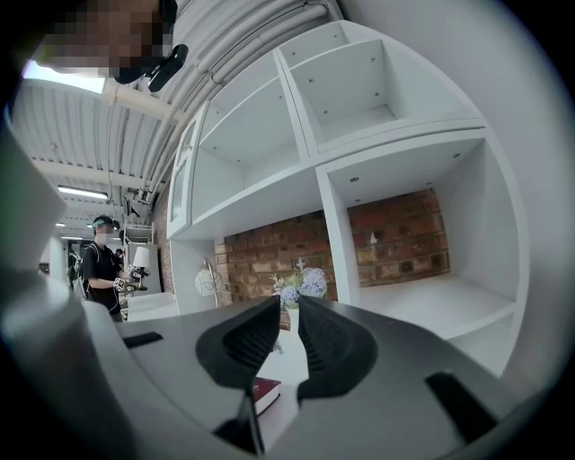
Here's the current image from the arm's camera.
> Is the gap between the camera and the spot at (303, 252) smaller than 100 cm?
yep
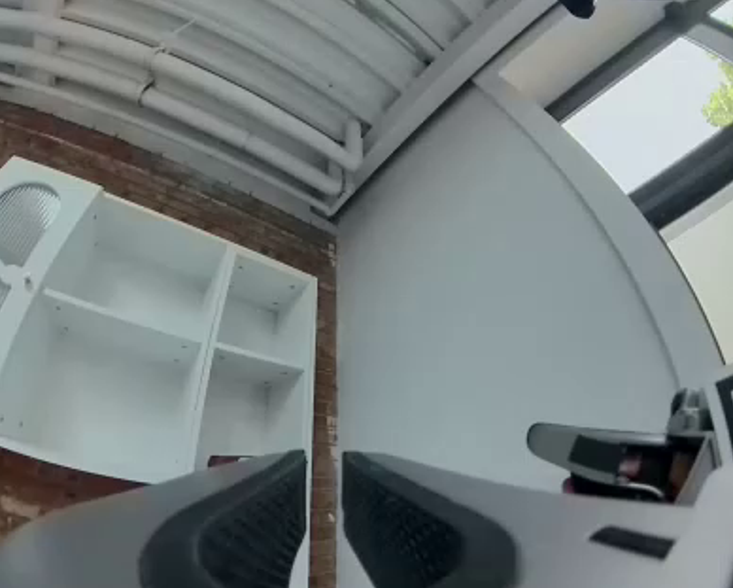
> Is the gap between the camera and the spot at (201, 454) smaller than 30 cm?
nope
